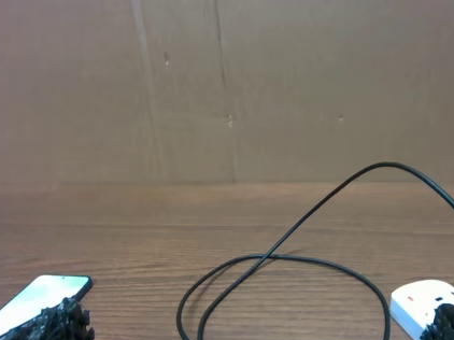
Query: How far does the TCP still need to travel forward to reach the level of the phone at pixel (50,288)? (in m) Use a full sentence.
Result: In the gripper's forward direction, the gap from the tips to the phone at pixel (50,288) measures 0.245m.
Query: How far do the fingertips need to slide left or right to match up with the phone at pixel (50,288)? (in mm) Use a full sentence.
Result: To line the gripper up with the phone at pixel (50,288), it needs to move 248mm left.
